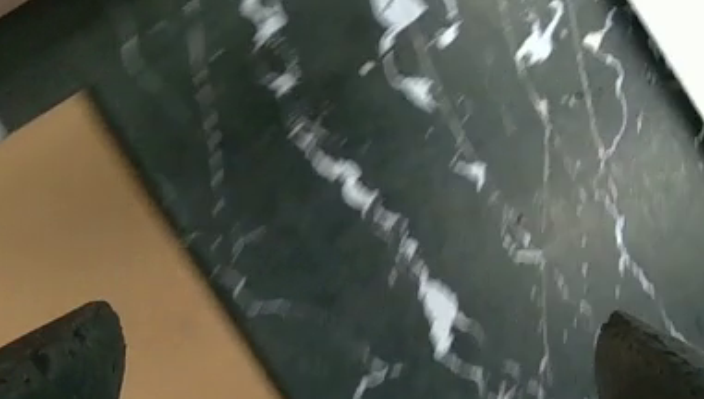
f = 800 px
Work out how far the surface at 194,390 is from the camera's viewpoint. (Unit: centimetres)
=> ~30 cm.
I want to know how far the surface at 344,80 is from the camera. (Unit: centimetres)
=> ~27 cm.
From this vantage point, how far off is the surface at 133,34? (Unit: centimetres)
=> ~27 cm.
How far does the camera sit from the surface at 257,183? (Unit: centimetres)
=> ~28 cm.
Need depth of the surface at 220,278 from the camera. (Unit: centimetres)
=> ~29 cm.
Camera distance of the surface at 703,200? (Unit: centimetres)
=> ~27 cm.
